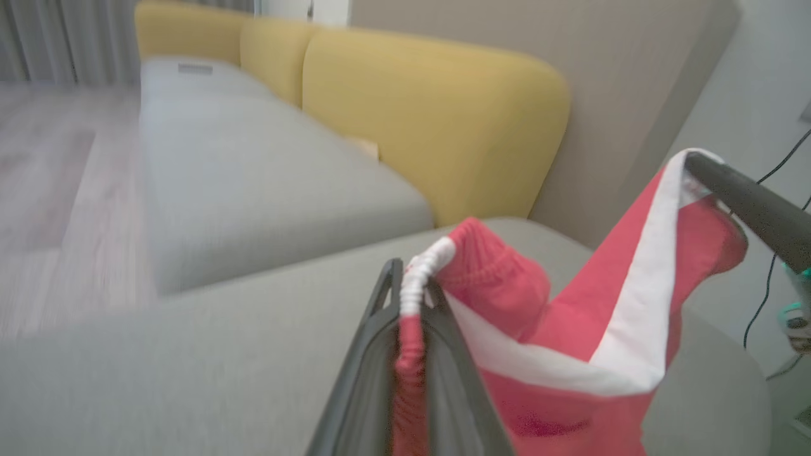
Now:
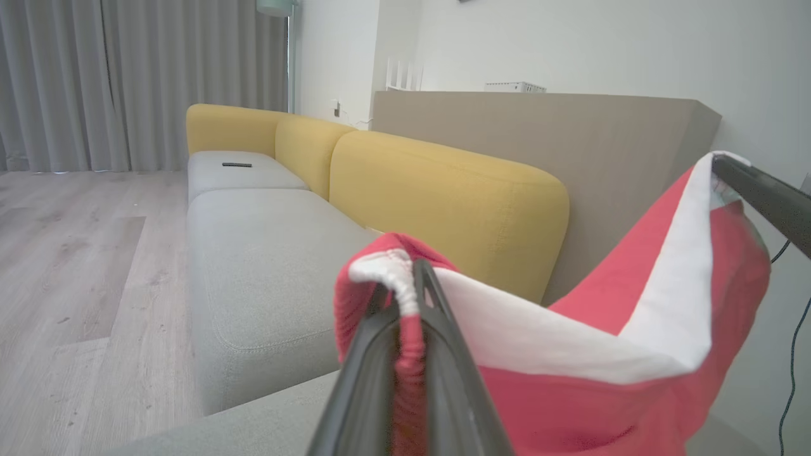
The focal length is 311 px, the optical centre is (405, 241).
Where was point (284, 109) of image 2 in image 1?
[249, 9]
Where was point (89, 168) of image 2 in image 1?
[26, 78]
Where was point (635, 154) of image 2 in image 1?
[648, 46]
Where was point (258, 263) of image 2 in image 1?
[217, 157]
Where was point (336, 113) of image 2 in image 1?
[309, 13]
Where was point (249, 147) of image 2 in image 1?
[210, 54]
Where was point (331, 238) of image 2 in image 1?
[303, 140]
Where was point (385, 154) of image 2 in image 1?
[365, 49]
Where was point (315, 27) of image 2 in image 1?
out of view
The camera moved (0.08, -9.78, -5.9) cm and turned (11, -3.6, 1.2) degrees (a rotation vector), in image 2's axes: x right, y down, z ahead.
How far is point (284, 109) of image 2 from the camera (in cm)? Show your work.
Match in image 1: (249, 9)
Lens distortion: too large to triangulate
Depth by eye ≈ 332.6 cm
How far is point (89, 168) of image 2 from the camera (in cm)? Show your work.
Match in image 1: (26, 78)
Lens distortion: too large to triangulate
Depth by eye ≈ 261.0 cm
